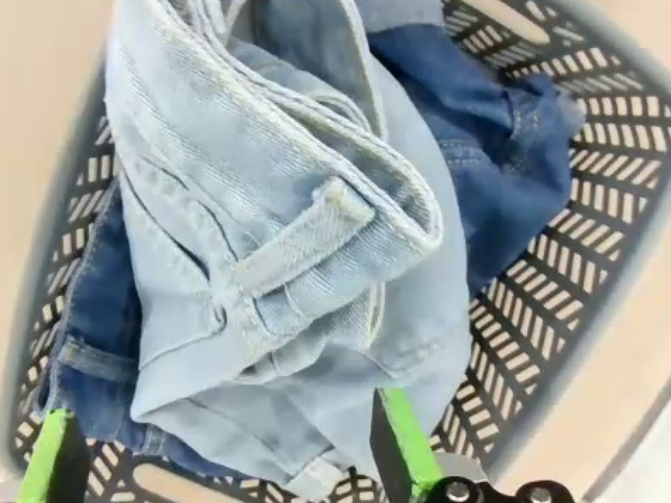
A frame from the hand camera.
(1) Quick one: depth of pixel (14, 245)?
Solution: 30.1 centimetres from the camera.
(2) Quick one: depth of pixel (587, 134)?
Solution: 24.9 centimetres from the camera.
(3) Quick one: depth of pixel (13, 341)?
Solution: 18.5 centimetres from the camera.
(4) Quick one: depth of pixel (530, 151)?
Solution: 21.2 centimetres from the camera.
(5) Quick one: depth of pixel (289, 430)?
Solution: 23.0 centimetres from the camera.
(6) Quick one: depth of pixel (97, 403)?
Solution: 22.9 centimetres from the camera.
